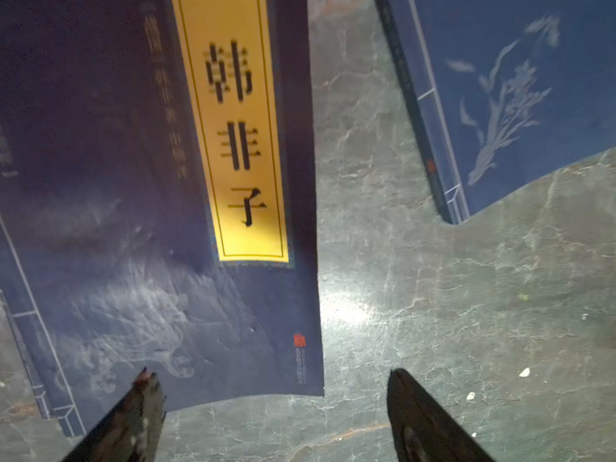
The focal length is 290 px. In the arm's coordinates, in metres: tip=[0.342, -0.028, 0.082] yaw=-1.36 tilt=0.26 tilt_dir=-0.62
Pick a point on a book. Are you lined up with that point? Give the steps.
Book: at (114, 186)
Going straight down, the gripper lands at: (250, 279)
Gap right in the picture ~ -0.056 m
Gap up in the picture ~ 0.053 m
Picture right, in the arm's axes = (cos(yaw), sin(yaw)) = (cos(-1.36), sin(-1.36)) = (0.209, -0.978)
Picture up, in the arm's axes = (-sin(yaw), cos(yaw)) = (0.978, 0.209)
Move = gap right * picture right + gap up * picture up = -0.056 * (0.209, -0.978) + 0.053 * (0.978, 0.209) = (0.040, 0.066) m
Target = tip + move = (0.342, -0.028) + (0.040, 0.066) = (0.382, 0.038) m
Length of the move = sqrt(0.040**2 + 0.066**2) = 0.077 m
Lined up (within 0.02 m)? 0.077 >= 0.02, so no
